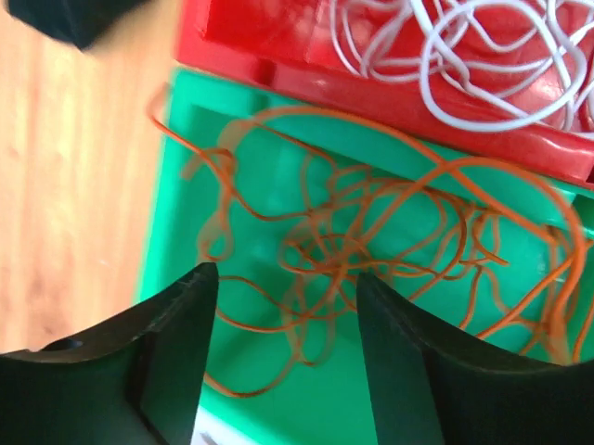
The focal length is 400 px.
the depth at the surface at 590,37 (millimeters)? ~136 mm.
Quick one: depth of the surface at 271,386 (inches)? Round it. ~6 in.
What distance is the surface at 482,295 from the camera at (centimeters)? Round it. ~17 cm.
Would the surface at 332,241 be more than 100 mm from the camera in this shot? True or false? True.
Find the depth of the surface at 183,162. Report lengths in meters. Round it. ~0.13 m.
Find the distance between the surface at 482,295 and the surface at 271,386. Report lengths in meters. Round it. ~0.10 m.
